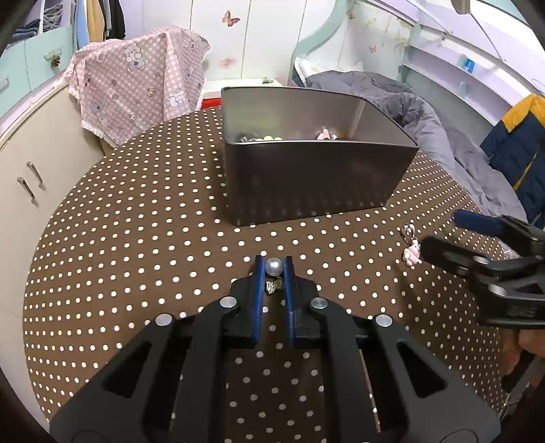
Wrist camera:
(1) Could you estimate how far the pink charm seen at [412, 255] is from the camera? Give it in mm. Reply in plain English.
Solution: The estimated depth of the pink charm seen at [412, 255] from the camera is 140 millimetres.
(2) Checking: how far is the dark metal box seen at [320, 177] from my camera right now? Give it in mm. Reply in plain English.
Solution: The distance between the lens and the dark metal box seen at [320, 177] is 127 millimetres.
(3) Can you tell if the pink checked cloth seen at [140, 82] is more than 1200 millimetres away from the camera? Return a boolean.
Solution: False
(4) The dotted brown tablecloth seen at [136, 239] and the surface at [240, 322]: which of them is farther from the lens? Reply in plain English.
Solution: Given the dotted brown tablecloth seen at [136, 239] and the surface at [240, 322], the farther one from the lens is the dotted brown tablecloth seen at [136, 239].
(5) Measure how far the dark metal box seen at [320, 177] and the pink charm seen at [412, 255] are from each other. Give it in mm. Reply in plain English.
Solution: The real-world distance between the dark metal box seen at [320, 177] and the pink charm seen at [412, 255] is approximately 100 millimetres.
(6) whats closer to the camera the surface at [238, 358] or the pearl earring seen at [273, 268]
Reply in plain English.
Solution: Between the surface at [238, 358] and the pearl earring seen at [273, 268], the one that comes first in depth is the surface at [238, 358].
(7) Which object lies further away from the lens, the surface at [349, 149] or the surface at [290, 133]? Reply in plain English.
Solution: When the surface at [349, 149] and the surface at [290, 133] are compared by camera distance, the farther is the surface at [290, 133].
(8) Along the viewing direction, how far away is the surface at [116, 145]? Give it in mm. Reply in plain English.
Solution: From the lens, the surface at [116, 145] is about 739 millimetres away.
